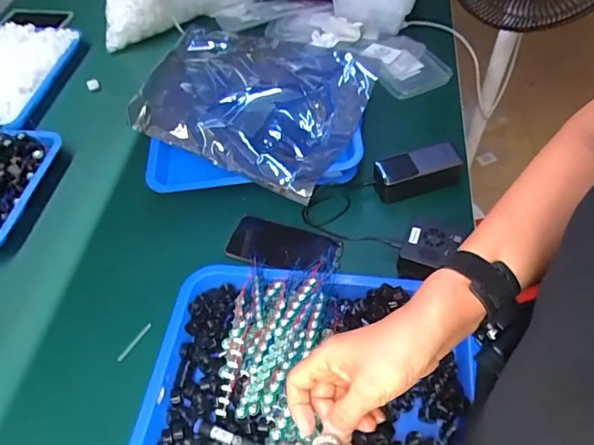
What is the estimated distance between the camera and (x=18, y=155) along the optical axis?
2.502 ft

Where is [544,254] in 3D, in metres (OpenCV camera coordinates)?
(0.185, 0.024, 0.336)

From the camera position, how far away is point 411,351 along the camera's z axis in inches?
12.72

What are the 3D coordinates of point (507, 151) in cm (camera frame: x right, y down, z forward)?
(74.4, -25.1, 159.6)

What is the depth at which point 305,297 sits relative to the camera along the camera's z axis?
0.56m

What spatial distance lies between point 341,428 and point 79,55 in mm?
879

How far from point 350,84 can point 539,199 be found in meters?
0.43

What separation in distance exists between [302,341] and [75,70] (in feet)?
2.33

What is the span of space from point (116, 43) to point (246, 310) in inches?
26.16

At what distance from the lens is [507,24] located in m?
0.77

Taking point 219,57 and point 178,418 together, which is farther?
point 219,57

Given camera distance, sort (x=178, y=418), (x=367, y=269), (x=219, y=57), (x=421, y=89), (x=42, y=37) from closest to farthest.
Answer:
1. (x=178, y=418)
2. (x=367, y=269)
3. (x=219, y=57)
4. (x=421, y=89)
5. (x=42, y=37)

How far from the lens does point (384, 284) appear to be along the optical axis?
0.59 m

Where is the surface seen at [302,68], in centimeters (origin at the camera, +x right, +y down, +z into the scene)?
(0.9, -24.7, 73.6)

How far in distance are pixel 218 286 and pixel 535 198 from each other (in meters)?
0.42

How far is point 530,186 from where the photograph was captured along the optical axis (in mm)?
363

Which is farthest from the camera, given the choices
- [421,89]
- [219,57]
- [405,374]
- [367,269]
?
[421,89]

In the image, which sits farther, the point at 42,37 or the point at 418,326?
the point at 42,37

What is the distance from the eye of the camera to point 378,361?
1.077 ft

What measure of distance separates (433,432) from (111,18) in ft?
2.96

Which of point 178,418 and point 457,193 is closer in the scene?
point 178,418

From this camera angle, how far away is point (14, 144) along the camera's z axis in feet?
2.51

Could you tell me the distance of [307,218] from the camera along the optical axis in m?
0.70
